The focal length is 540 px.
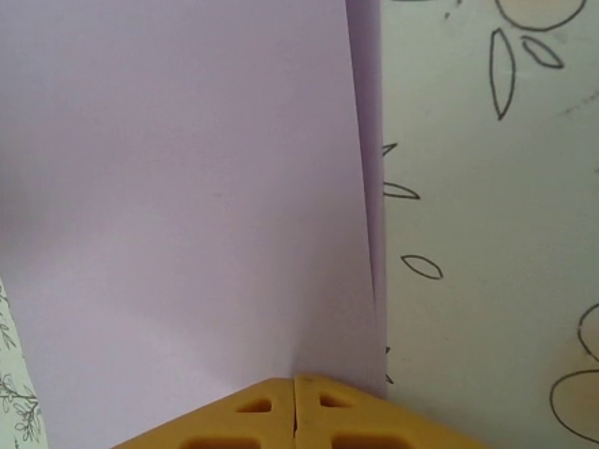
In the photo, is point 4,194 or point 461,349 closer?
point 461,349

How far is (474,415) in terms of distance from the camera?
0.253 ft

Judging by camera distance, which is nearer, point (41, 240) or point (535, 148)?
point (535, 148)

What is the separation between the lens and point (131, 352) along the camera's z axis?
0.12 meters

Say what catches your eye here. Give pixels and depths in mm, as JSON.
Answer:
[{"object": "sheet", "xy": [146, 129], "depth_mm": 94}]

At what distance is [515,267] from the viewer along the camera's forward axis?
6.8 centimetres

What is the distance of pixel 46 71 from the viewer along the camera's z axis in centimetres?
10.4

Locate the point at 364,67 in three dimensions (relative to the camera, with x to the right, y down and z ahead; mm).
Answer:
(9, -21, 71)

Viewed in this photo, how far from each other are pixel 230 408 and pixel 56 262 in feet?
0.21

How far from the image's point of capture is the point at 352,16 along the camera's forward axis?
70 mm

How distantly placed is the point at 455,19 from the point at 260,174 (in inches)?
1.43

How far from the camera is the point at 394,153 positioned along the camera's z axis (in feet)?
0.24

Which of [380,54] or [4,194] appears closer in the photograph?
[380,54]

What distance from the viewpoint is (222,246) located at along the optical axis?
9.3 centimetres

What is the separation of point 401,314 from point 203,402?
50mm

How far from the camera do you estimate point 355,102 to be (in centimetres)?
7.3

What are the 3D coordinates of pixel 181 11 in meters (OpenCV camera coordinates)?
(-0.019, -0.034, 0.083)

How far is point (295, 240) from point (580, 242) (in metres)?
0.04
